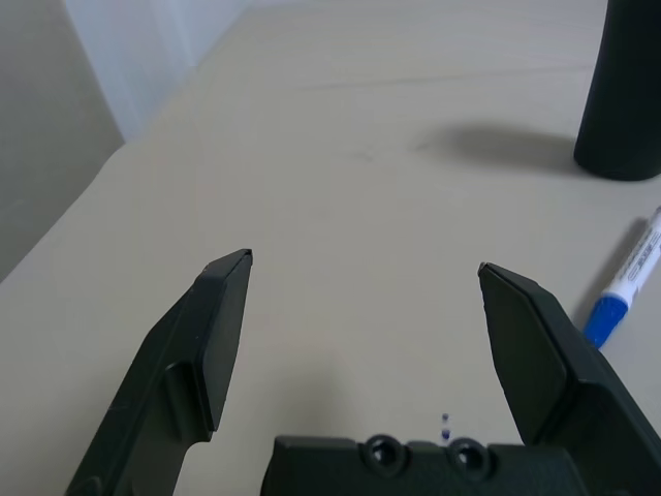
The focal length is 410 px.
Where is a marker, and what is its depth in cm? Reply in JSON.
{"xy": [611, 307], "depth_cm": 20.8}
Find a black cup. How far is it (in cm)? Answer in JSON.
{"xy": [618, 144], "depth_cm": 27.3}
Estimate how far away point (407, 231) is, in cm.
28.5
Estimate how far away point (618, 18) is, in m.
0.233
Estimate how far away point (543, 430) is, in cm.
8.7
